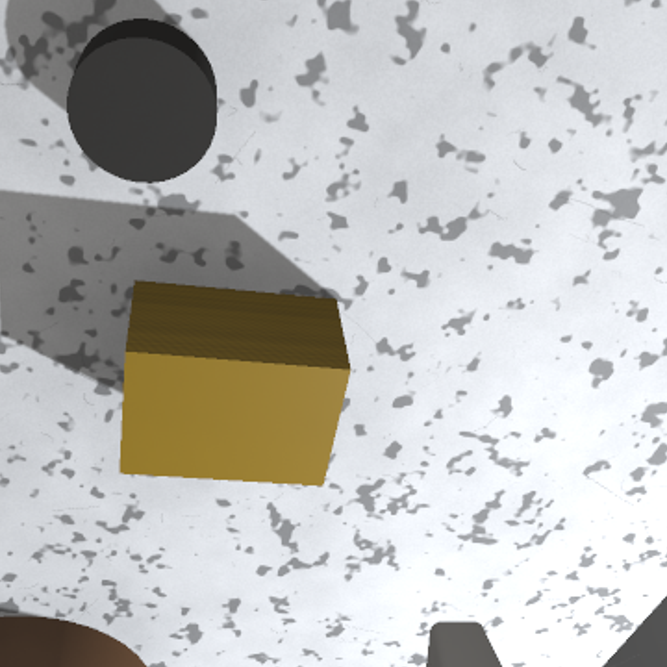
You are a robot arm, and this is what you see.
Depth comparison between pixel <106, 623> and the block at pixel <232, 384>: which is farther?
pixel <106, 623>
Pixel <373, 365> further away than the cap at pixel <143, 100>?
yep
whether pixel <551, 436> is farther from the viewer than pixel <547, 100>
yep
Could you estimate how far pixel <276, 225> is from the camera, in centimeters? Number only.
25.5
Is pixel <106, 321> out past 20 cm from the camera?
yep
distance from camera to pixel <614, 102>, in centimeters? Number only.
24.5
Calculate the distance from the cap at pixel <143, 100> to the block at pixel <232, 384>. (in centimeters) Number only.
7.6
